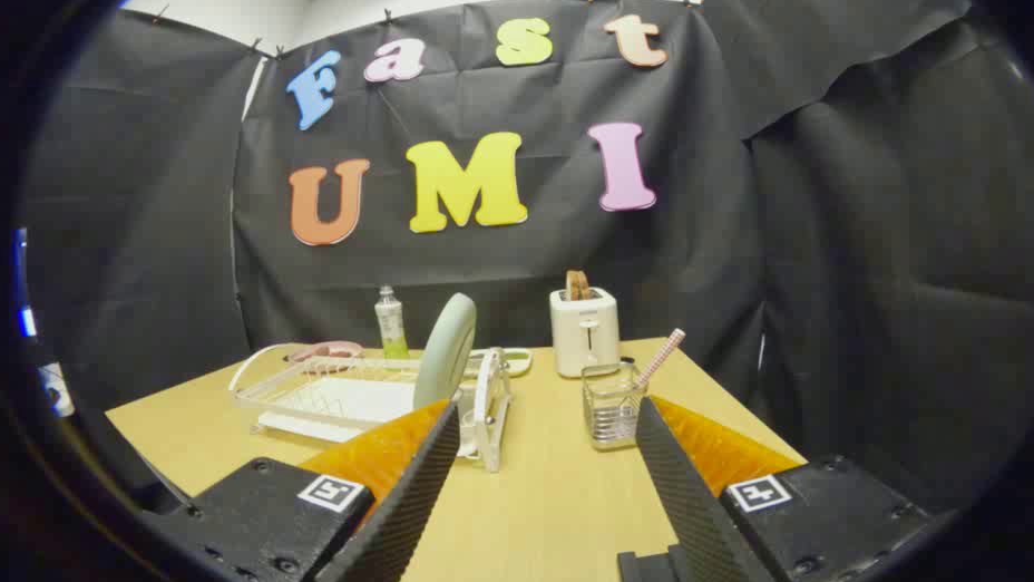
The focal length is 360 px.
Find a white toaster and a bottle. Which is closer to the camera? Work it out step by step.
White toaster: at (585, 319), depth ≈ 65.4 cm
Bottle: at (388, 308), depth ≈ 73.0 cm
Compare the depths: 65.4 < 73.0
Answer: white toaster
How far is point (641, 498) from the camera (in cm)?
28.4
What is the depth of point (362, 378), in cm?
62.3
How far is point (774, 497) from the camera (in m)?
0.057
